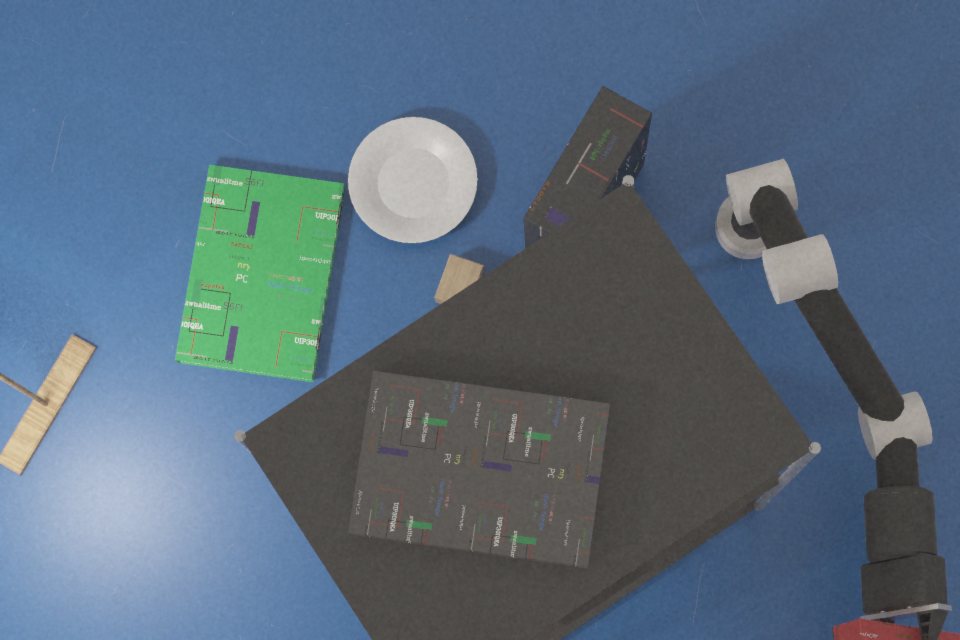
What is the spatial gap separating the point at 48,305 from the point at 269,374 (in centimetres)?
25.8

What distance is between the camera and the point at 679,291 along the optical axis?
188.2 centimetres

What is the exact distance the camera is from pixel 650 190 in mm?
2435

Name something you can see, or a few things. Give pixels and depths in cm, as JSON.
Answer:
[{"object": "plate", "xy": [412, 180], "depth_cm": 244.2}, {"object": "book", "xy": [260, 273], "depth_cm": 241.3}]

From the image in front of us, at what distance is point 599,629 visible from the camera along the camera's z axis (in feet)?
7.72

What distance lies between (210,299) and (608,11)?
1.798 ft

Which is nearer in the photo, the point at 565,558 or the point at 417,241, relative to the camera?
the point at 565,558

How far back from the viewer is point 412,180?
2.44 meters

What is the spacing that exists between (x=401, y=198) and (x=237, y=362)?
0.839ft

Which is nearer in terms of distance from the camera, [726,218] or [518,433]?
[518,433]

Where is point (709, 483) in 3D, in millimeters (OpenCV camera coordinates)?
(192, 137, 1852)

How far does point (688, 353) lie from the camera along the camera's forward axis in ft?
6.14

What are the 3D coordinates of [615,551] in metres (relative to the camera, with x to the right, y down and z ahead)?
(0.113, 0.193, 1.844)

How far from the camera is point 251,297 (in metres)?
2.41

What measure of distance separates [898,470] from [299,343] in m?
0.66

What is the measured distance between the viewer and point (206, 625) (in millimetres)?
2367

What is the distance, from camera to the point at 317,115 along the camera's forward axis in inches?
96.96
